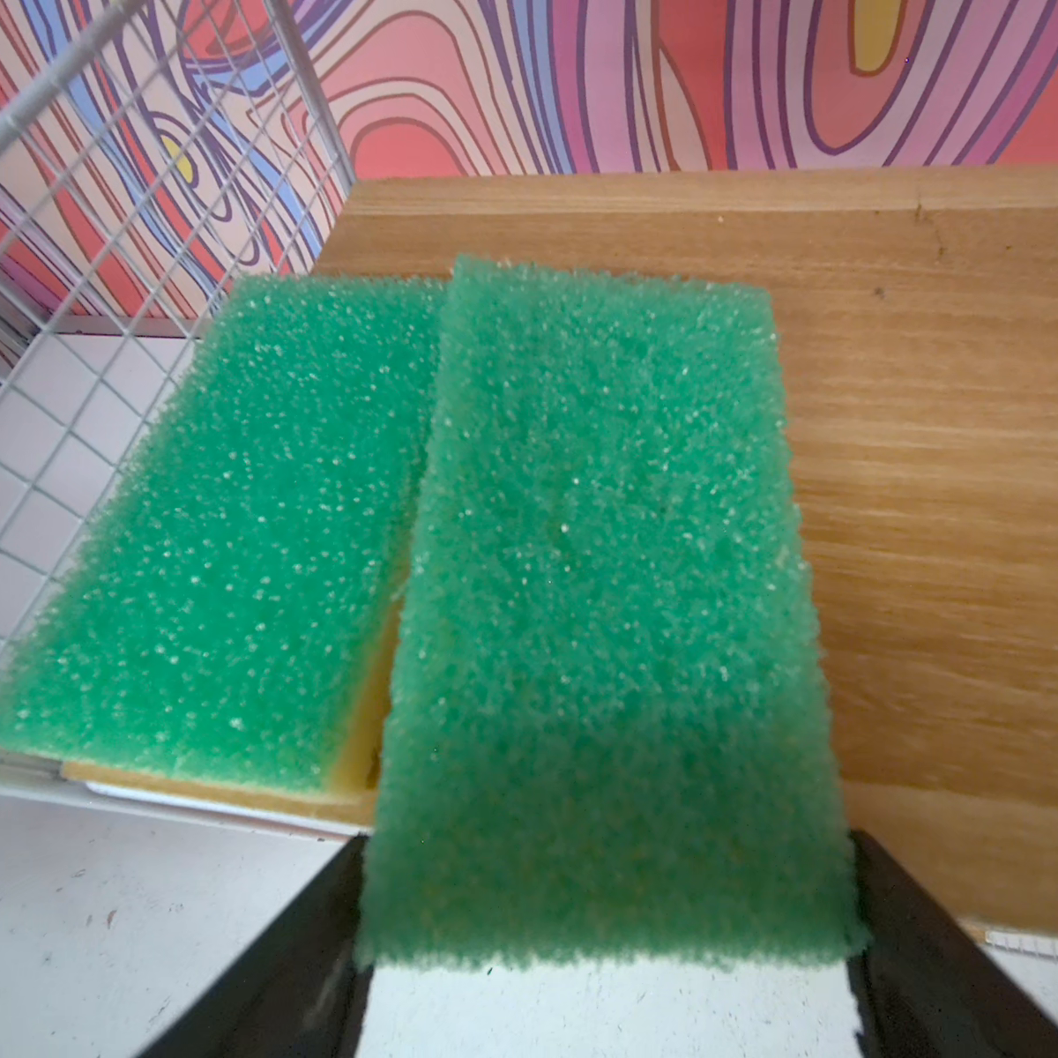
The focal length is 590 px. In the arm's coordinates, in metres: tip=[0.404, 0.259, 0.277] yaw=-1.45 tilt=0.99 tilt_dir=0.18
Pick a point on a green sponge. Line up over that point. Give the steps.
Green sponge: pixel (623, 578)
Spot straight below the gripper: (597, 867)
Offset right in the image ≈ 0.007 m
Offset up in the image ≈ 0.038 m
Image right, in the arm's axes = (cos(yaw), sin(yaw)) = (cos(-1.45), sin(-1.45)) = (0.121, -0.993)
Image up, in the arm's axes = (-sin(yaw), cos(yaw)) = (0.993, 0.121)
Move = offset right × image right + offset up × image up = 0.007 × (0.121, -0.993) + 0.038 × (0.993, 0.121) = (0.039, -0.002) m
Goal = tip + move = (0.404, 0.259) + (0.039, -0.002) = (0.443, 0.257) m
Length of the move = √(0.039² + (-0.002)²) = 0.039 m
Lined up before moving (within 0.02 m)? 0.039 ≥ 0.02, so no
